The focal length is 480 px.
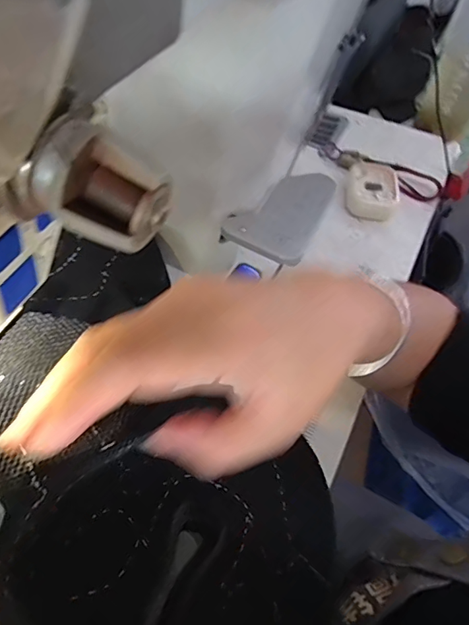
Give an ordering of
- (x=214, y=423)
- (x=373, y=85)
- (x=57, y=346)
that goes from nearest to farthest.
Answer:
(x=214, y=423) < (x=57, y=346) < (x=373, y=85)

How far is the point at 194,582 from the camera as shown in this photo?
0.930 ft

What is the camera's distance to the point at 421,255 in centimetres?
53.5

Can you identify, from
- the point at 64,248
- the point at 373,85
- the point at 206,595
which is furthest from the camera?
the point at 373,85

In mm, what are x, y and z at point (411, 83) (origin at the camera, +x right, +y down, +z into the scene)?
(270, -354, 780)

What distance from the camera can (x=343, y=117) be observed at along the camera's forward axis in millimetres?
664

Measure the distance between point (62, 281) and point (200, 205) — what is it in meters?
0.13

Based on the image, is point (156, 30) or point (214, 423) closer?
point (156, 30)

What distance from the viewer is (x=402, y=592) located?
0.973 ft

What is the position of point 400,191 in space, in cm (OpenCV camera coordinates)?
(18.8, -13.8, 57.4)

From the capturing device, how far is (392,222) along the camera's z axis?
21.41 inches

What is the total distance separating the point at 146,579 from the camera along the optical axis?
283 mm

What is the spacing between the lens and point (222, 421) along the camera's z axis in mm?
189

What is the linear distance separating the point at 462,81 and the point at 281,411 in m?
0.64

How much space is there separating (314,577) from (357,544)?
0.736 ft

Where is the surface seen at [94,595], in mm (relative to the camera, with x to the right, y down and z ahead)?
(-81, 164, 270)

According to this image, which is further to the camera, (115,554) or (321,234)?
(321,234)

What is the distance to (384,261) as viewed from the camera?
1.710 ft

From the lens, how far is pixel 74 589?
0.878 feet

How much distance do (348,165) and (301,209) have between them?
0.20 m

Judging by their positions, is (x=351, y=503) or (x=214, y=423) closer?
(x=214, y=423)

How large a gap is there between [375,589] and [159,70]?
411 mm

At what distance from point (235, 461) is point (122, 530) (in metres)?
0.15
